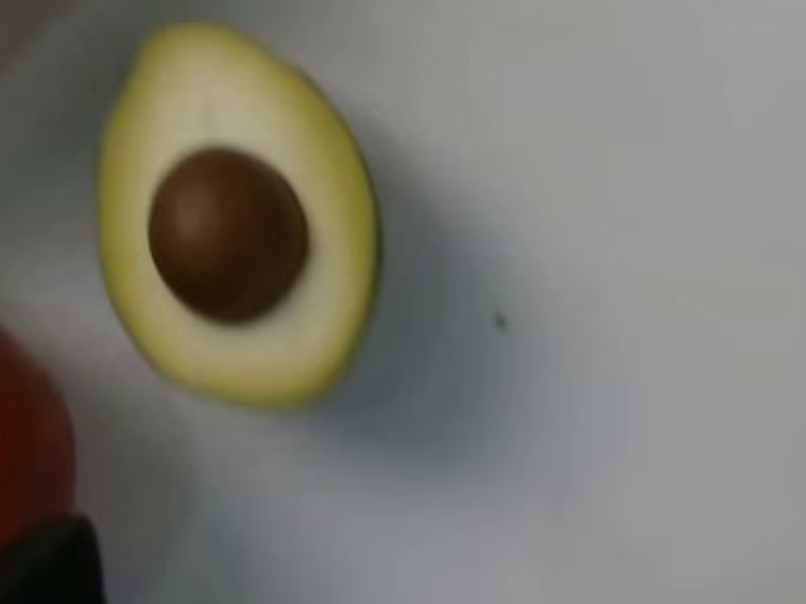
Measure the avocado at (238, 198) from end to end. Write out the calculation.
Physical span ≈ 8.3 cm
Edges: (238, 32), (238, 401)
Span in the image = 401 - 32 = 369 px
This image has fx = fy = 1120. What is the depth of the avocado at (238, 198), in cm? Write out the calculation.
Distance from the camera = focal length · physical span / span in the image = 1120 · 8.3 / 369 = 25.2 cm
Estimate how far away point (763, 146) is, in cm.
29.5
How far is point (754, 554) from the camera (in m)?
0.29
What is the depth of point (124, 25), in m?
0.28
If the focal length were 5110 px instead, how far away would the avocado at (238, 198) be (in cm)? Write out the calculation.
Distance from the camera = focal length · physical span / span in the image = 5110 · 8.3 / 369 = 114.9 cm
